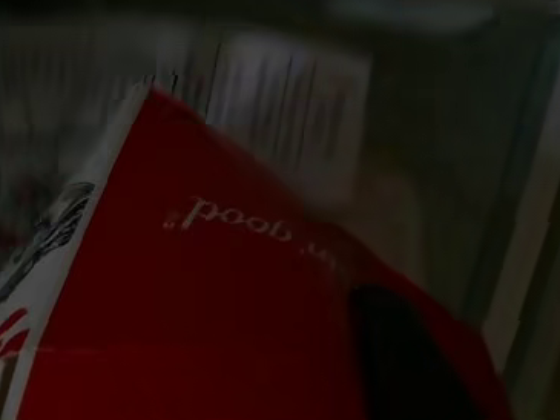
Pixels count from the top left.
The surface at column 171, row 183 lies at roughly 9.2 cm from the camera.
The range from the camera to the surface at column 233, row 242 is 8.5 cm.
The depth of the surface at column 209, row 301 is 7.3 cm.
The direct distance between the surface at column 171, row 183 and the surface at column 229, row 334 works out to 3.0 cm.
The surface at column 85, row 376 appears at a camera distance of 6.3 cm.
